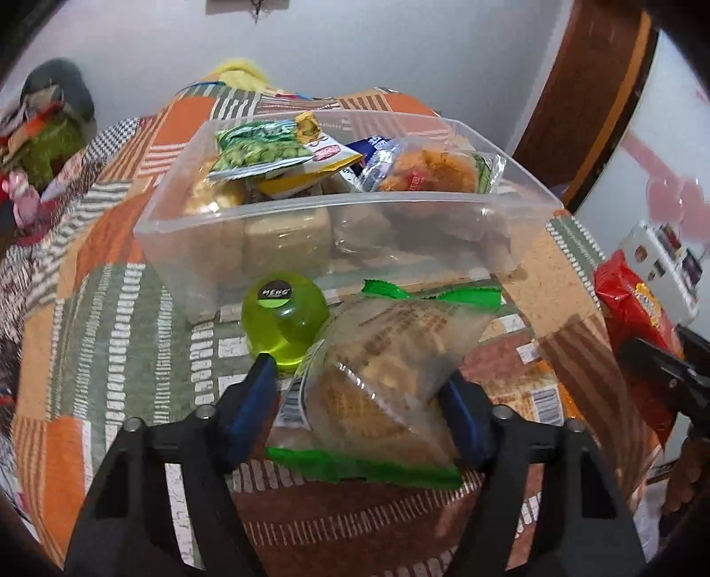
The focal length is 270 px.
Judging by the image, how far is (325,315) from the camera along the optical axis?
12.3 centimetres

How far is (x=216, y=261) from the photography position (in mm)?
117

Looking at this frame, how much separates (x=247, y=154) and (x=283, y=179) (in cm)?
2.7

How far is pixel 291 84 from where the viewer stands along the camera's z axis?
1145 mm

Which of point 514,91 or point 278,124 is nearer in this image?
point 278,124

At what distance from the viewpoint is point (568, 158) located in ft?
4.397

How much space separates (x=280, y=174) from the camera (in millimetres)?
144

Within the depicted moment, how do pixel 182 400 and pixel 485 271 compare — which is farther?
pixel 485 271

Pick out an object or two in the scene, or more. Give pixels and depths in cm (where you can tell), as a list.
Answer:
- bin (337,231): 12.3 cm
- green pea packet (258,153): 12.8 cm
- clear green-edged cracker bag (386,377)

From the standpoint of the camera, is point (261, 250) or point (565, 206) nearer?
point (261, 250)

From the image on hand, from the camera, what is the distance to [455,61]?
47.07 inches

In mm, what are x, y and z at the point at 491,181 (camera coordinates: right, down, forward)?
(93, -73, 162)

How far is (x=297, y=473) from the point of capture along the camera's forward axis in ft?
0.327

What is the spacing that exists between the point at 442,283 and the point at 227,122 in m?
0.222

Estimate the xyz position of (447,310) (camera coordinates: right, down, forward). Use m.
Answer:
(0.032, 0.008, 0.092)

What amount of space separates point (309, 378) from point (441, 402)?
4.6 cm

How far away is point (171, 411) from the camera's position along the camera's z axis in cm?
11.5

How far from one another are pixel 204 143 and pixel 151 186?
279mm
